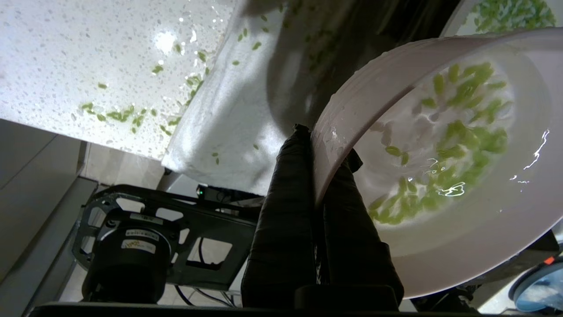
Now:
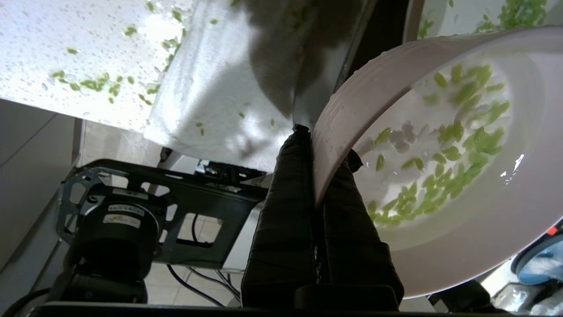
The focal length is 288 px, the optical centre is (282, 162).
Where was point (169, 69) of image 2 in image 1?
[190, 104]
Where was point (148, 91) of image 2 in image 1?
[168, 123]
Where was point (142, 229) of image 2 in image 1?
[157, 254]
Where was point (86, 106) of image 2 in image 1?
[110, 135]
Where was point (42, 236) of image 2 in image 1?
[44, 246]
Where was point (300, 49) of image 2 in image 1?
[314, 89]
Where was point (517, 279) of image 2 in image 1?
[514, 305]
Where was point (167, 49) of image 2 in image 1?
[190, 85]
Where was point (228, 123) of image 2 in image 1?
[243, 154]
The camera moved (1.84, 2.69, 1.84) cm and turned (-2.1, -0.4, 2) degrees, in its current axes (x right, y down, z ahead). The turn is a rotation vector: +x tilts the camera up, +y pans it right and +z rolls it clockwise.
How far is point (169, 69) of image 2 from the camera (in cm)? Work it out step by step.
Same point in image 1: (190, 104)
Lens distortion: small
Corrected for the turn = (190, 104) rotated by (2.1, 0.4, -2) degrees = (189, 96)
Disparity in y = 96 − 69 = 27 px
Pixels from centre = 96 − 162 = -66 px
Depth = (focal length × move down − pixels from centre × move ahead) / disparity = (288 × 2.69 − (-66) × 1.84) / 27 = (774.72 − (-121.44)) / 27 = 896.16 / 27 = 33.2 cm
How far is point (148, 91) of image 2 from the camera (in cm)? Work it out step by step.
Same point in image 1: (168, 123)
Lens distortion: small
Corrected for the turn = (168, 123) rotated by (2.1, 0.4, -2) degrees = (168, 116)
Disparity in y = 116 − 91 = 25 px
Pixels from centre = 116 − 162 = -46 px
Depth = (focal length × move down − pixels from centre × move ahead) / disparity = (288 × 2.69 − (-46) × 1.84) / 25 = (774.72 − (-84.64)) / 25 = 859.36 / 25 = 34.4 cm
